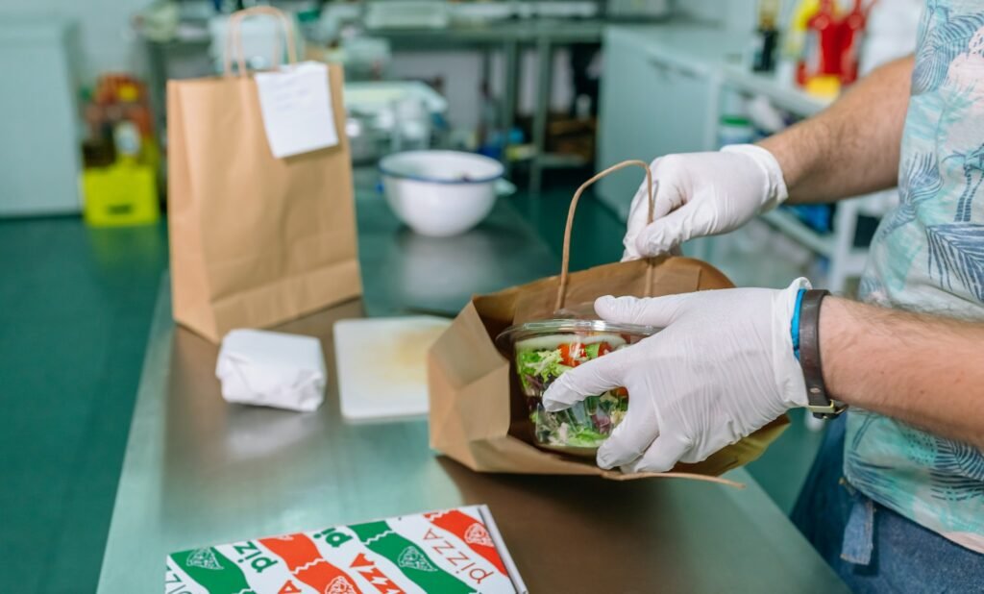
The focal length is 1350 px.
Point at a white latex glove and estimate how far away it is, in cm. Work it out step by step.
Position in the image: (693, 375)
Edge pixels: (549, 410), (789, 334)
Apparent span = √((789 - 549)² + (410 - 334)²) = 252 px
Physical span ≈ 17.6 cm
Depth = focal length × physical span / apparent span = 1350 × 17.6 / 252 = 94.3 cm
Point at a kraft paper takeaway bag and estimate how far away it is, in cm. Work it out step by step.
Position in the image: (496, 394)
Edge pixels: (431, 409), (732, 285)
Apparent span = √((732 - 431)² + (409 - 285)²) = 326 px
Physical span ≈ 25.3 cm
Depth = focal length × physical span / apparent span = 1350 × 25.3 / 326 = 104.8 cm
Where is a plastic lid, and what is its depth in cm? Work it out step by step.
Position in the image: (568, 328)
Edge pixels: (495, 339), (656, 328)
Apparent span = √((656 - 495)² + (339 - 328)²) = 161 px
Physical span ≈ 11.7 cm
Depth = focal length × physical span / apparent span = 1350 × 11.7 / 161 = 98.1 cm
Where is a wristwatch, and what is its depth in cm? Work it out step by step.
Position in the image: (814, 357)
Edge pixels: (806, 291), (822, 418)
Apparent span = √((822 - 806)² + (418 - 291)²) = 128 px
Physical span ≈ 8.7 cm
Depth = focal length × physical span / apparent span = 1350 × 8.7 / 128 = 91.8 cm
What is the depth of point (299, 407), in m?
1.186
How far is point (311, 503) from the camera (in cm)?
106.6
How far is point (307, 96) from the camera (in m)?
1.314
